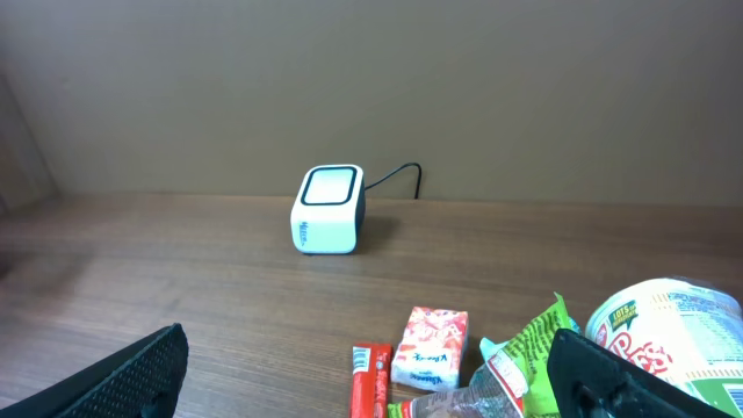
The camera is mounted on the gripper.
Move the end effector until it points at the red-orange plastic packet — how far in each direction, sideways and vertical? (Unit: mm) Roughly is fine. Digits only. Count left and down as positive.
[-4, 180]
How far should the end effector advance along its axis to be level with the red-orange plastic packet? (Unit: mm) Roughly is fine. Digits only.
173
